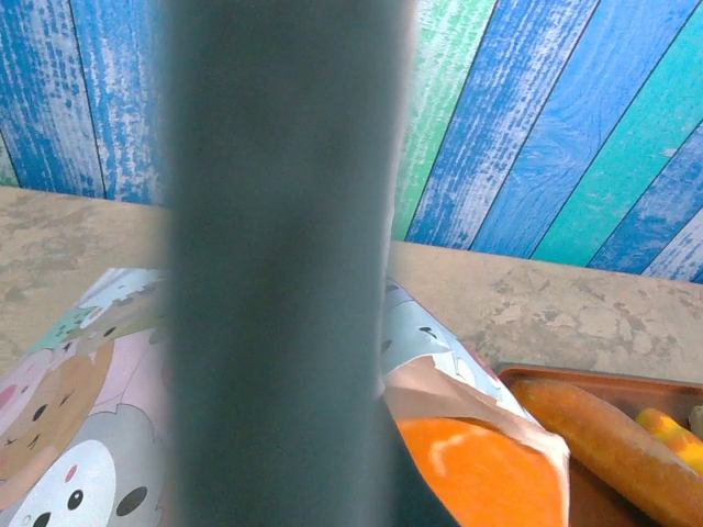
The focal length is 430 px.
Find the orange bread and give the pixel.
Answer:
(483, 472)

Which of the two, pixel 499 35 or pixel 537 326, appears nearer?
pixel 499 35

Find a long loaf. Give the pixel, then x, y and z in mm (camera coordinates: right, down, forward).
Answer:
[615, 438], at (211, 141, 341)

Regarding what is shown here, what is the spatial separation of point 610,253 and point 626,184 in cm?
11.9

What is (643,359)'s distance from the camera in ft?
1.66

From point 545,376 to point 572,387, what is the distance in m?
0.07

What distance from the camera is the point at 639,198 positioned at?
0.56m

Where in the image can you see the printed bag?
(66, 438)

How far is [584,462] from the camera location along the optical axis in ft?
1.16

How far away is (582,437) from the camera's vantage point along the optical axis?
0.35 metres

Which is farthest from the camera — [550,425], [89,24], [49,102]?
[49,102]

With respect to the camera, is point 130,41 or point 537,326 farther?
point 537,326

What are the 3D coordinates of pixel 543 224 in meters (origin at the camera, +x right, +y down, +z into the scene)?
(0.257, -0.054, 0.578)

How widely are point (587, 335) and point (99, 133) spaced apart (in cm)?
60.6

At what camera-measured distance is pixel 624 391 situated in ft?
1.50

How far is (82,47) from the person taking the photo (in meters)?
0.41

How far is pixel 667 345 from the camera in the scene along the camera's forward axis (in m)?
0.53

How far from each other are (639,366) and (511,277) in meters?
0.18

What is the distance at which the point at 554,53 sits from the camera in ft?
1.41

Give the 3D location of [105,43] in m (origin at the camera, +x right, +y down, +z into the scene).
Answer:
(-0.235, -0.210, 0.403)
